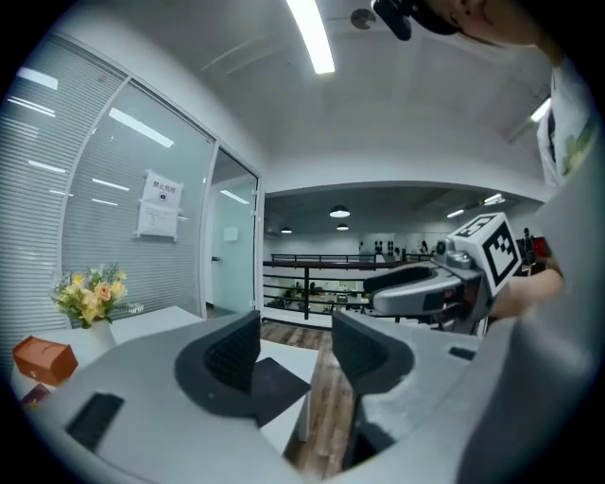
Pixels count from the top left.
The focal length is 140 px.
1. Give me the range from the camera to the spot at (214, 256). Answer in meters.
2.35 m
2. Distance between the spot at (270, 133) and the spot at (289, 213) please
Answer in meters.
3.02 m
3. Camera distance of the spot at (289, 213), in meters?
5.22 m
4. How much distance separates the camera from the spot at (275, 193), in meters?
2.36 m
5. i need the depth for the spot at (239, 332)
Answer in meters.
0.07 m
